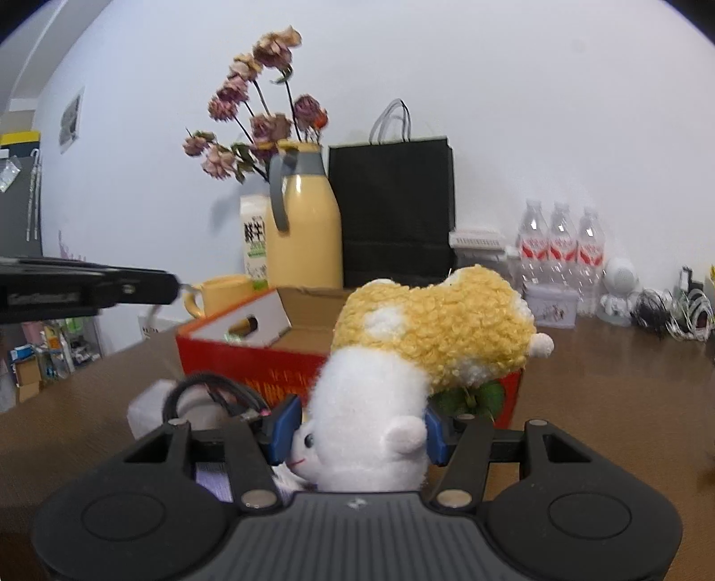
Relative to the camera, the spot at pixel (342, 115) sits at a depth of 66.9 centimetres.
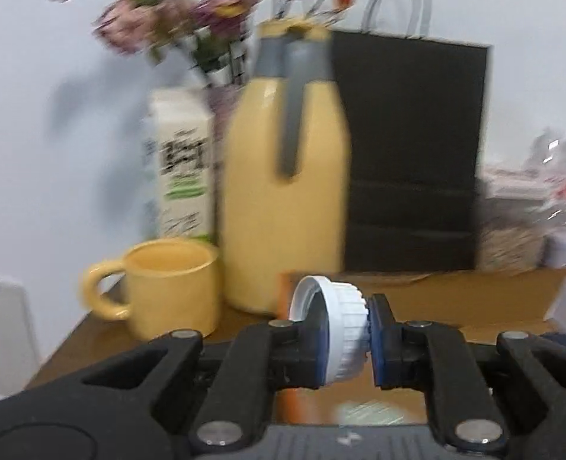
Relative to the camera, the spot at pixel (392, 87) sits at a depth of 54.1 centimetres.
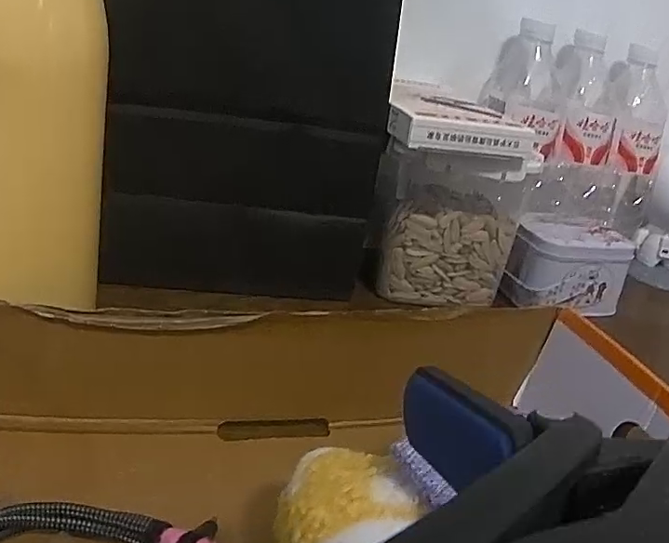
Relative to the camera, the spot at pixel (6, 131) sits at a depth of 28.7 centimetres.
